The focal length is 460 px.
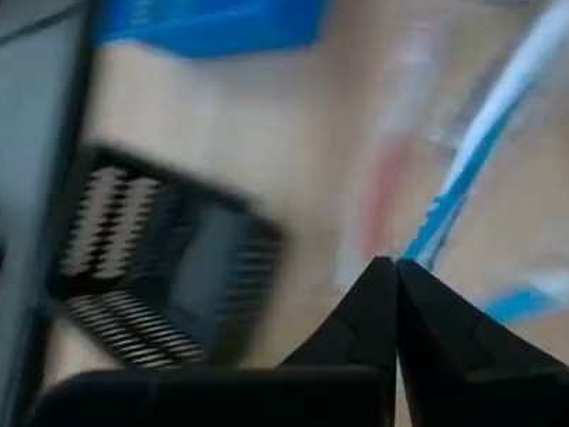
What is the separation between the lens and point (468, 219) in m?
0.21

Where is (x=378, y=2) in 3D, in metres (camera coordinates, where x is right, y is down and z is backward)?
(0.057, -0.129, -0.269)

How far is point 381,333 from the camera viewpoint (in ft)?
0.22

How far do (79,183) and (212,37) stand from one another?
0.419ft

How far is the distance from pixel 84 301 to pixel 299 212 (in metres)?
0.15

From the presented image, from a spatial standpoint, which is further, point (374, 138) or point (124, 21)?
point (124, 21)

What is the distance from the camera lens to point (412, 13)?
25.3 centimetres

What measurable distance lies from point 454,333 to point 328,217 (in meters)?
0.20

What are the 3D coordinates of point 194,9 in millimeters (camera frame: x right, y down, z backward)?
(-67, -156, -357)

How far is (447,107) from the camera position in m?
0.23

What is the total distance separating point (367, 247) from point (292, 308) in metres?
0.06

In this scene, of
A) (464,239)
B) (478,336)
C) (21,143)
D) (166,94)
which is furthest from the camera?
(21,143)

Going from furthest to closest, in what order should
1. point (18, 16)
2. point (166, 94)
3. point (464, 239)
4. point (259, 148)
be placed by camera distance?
point (18, 16) → point (166, 94) → point (259, 148) → point (464, 239)

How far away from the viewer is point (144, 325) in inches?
11.83

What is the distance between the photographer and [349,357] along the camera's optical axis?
61 mm

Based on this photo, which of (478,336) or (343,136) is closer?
(478,336)

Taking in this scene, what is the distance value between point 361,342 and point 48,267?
298 mm

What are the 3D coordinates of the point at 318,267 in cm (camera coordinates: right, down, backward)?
(2.0, 3.1, -25.8)

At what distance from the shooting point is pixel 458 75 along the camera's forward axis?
8.98 inches

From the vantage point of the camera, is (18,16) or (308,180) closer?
(308,180)

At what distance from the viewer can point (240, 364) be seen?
0.26m

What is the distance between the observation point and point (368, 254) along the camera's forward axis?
24.0 centimetres

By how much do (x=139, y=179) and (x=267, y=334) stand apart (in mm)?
144
